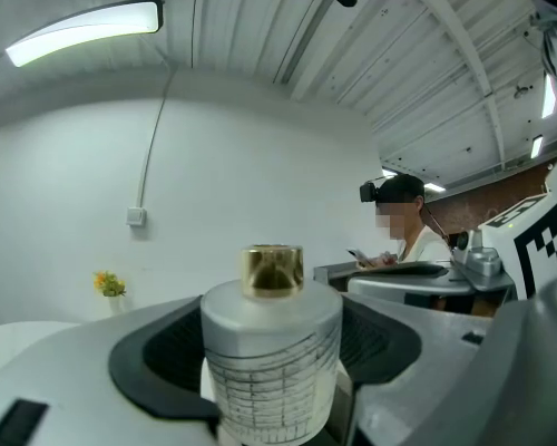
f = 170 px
Please tell me the depth of the surface at (347, 120) as seen from the camera. [m] Digits only.
1.51
Give me the range from the camera to the surface at (332, 165). [m] Digits only.
1.29
Is the surface at (250, 95) nearer to the point the photo was taken from than the surface at (368, 114)? Write 1 for yes and 0 for no.
1
The surface at (361, 99) — depth, in m? Digits only.
1.50
Let me check the distance from the surface at (361, 99) to the surface at (347, 120). [m] Digits only.
0.38
